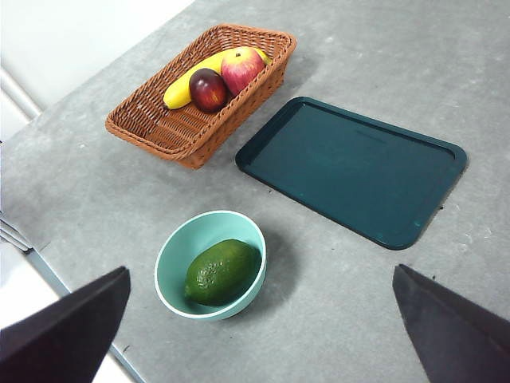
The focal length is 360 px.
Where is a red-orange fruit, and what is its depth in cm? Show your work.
Location: (243, 67)
Edge pixels: (224, 82), (256, 49)
Apparent span = √((256 - 224)² + (82 - 49)²) = 46 px
True span ≈ 7.0 cm
Distance = focal length × true span / apparent span = 360 × 7.0 / 46 = 54.8 cm
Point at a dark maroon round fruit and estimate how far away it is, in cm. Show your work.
Location: (208, 89)
Edge pixels: (190, 97), (224, 84)
Apparent span = √((224 - 190)² + (97 - 84)²) = 36 px
True span ≈ 5.8 cm
Distance = focal length × true span / apparent span = 360 × 5.8 / 36 = 58.0 cm
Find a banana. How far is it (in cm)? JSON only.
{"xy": [184, 84], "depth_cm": 59.2}
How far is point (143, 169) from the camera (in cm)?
56.5
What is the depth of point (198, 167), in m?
0.533
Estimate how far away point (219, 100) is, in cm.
56.7
